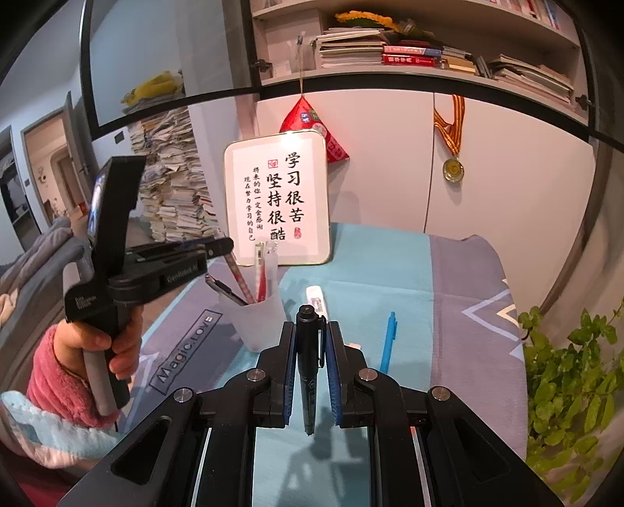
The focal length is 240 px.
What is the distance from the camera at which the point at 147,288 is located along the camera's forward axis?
0.128 metres

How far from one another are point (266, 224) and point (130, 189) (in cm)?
31.1

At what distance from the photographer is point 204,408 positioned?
0.064 metres

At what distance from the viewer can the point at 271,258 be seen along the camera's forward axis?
11.09 inches

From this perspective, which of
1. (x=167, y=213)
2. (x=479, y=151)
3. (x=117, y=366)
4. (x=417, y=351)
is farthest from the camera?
(x=167, y=213)

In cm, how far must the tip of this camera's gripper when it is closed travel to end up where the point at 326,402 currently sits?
16.3

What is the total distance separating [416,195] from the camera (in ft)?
1.971

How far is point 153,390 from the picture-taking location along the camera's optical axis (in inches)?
9.85

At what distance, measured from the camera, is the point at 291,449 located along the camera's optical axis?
0.650ft

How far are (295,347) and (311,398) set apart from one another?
5.8 centimetres

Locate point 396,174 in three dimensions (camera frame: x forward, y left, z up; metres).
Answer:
(0.589, -0.234, 0.249)

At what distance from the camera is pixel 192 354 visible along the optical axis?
303 mm

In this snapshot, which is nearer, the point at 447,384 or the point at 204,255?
the point at 204,255

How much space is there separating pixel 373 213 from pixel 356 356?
653 mm

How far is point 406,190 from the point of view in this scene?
60.5cm

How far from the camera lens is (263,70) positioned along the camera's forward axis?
56.2 centimetres

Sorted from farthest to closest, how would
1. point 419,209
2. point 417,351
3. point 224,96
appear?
point 419,209 > point 224,96 > point 417,351

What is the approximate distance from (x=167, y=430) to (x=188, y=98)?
0.618m

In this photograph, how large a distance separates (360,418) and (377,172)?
648 millimetres

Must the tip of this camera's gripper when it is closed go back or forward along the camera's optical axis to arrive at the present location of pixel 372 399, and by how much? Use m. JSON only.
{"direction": "back", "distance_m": 0.059}

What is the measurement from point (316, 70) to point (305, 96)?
0.092m

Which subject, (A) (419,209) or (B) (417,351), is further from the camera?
(A) (419,209)

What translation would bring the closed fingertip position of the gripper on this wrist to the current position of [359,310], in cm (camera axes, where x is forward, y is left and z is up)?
(21.2, -7.1, -2.8)

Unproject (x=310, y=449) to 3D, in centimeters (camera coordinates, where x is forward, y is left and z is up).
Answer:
(19.8, -0.1, -19.0)

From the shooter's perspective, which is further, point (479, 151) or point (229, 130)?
point (229, 130)

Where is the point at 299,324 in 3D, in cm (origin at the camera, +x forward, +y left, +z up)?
(11.2, 0.5, -2.7)

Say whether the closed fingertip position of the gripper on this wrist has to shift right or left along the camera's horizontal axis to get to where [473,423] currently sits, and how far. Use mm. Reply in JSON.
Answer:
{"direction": "right", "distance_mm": 48}
